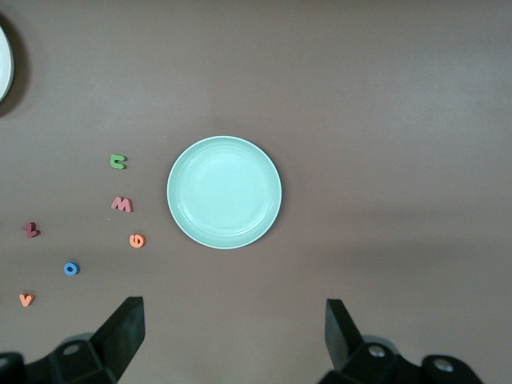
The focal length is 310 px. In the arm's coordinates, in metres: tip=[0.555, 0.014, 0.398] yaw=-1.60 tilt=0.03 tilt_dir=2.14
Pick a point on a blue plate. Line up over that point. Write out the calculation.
Blue plate: at (225, 183)
Spot straight below the gripper: (256, 197)
Gap right in the picture ≈ -0.055 m
Gap up in the picture ≈ 0.024 m
Picture right, in the arm's axes = (cos(yaw), sin(yaw)) = (cos(-1.60), sin(-1.60)) = (-0.029, -1.000)
Picture up, in the arm's axes = (-sin(yaw), cos(yaw)) = (1.000, -0.029)
Move = gap right × picture right + gap up × picture up = -0.055 × (-0.029, -1.000) + 0.024 × (1.000, -0.029) = (0.026, 0.054) m
Goal = tip + move = (0.555, 0.014) + (0.026, 0.054) = (0.581, 0.068) m
Distance to move = √(0.026² + 0.054²) = 0.060 m
Lined up already (within 0.02 m)? 0.060 ≥ 0.02, so no
